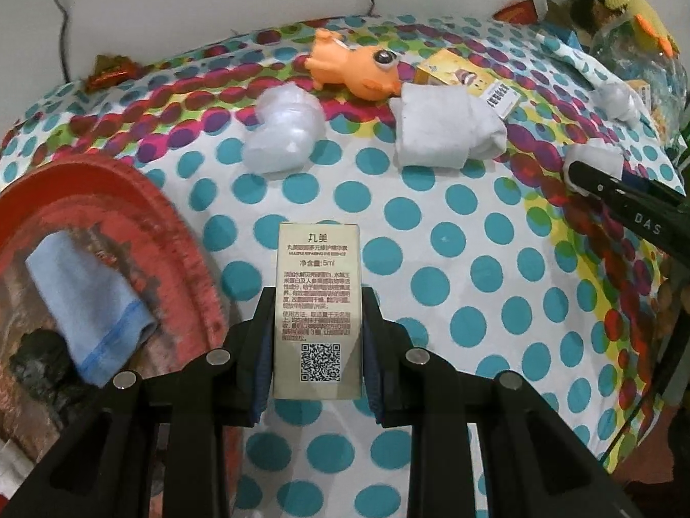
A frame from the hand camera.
**Any idea how wide the slim beige box located at (318, 318) is in inches? Number only.**
1.1

**The blue cloth located at (99, 313) and the slim beige box located at (318, 318): which of them is farther from the lens?**
blue cloth

